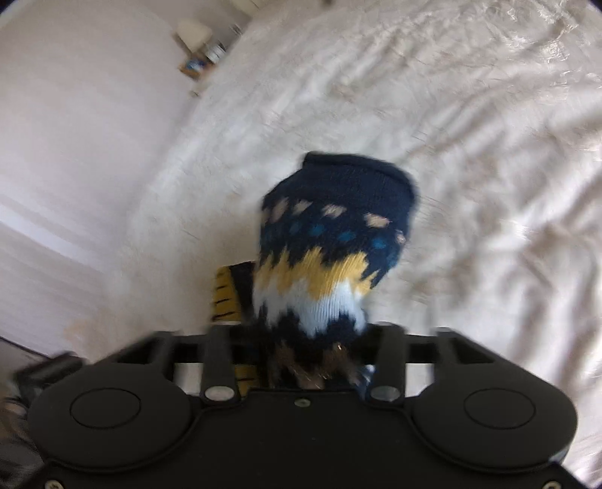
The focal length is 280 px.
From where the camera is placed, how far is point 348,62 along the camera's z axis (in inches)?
17.51

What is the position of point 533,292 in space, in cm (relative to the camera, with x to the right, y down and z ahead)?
(18.8, 3.8, 17.2)

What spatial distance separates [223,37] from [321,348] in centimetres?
203.4

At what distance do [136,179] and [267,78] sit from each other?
114.4cm

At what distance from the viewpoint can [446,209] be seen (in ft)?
0.830

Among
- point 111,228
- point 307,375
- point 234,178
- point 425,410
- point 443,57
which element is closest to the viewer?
point 425,410

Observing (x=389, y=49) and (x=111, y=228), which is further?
(x=111, y=228)

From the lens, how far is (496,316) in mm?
188

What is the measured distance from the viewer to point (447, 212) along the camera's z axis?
0.252 metres

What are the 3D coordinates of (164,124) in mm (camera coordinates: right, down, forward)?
(-884, -770, 1472)

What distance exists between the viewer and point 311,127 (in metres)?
0.423

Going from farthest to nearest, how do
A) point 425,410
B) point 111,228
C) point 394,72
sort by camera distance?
1. point 111,228
2. point 394,72
3. point 425,410

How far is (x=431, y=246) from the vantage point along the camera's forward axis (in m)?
0.249

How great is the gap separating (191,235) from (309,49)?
1.710ft

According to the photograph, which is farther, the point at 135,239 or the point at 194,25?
the point at 194,25

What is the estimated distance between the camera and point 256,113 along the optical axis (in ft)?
1.829

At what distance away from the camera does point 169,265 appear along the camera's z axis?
520mm

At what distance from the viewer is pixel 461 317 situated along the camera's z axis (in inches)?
7.93

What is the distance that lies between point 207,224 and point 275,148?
0.599 ft

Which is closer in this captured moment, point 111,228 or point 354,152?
point 354,152

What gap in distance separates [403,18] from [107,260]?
1577 mm

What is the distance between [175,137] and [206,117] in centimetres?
17.0

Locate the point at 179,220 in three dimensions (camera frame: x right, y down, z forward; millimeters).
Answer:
(-276, -59, 568)
